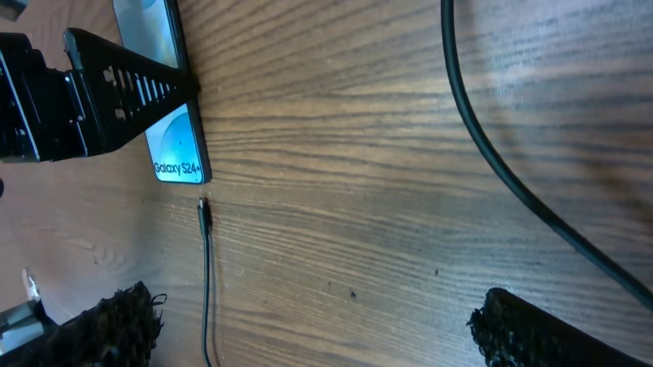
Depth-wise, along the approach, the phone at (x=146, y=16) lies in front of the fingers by 0.204 metres.
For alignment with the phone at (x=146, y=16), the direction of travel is left.
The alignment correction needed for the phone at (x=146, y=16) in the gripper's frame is 0.135 metres to the left and 0.082 metres up.
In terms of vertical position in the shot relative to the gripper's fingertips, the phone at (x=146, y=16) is further up.
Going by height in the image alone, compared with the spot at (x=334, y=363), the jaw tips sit higher.
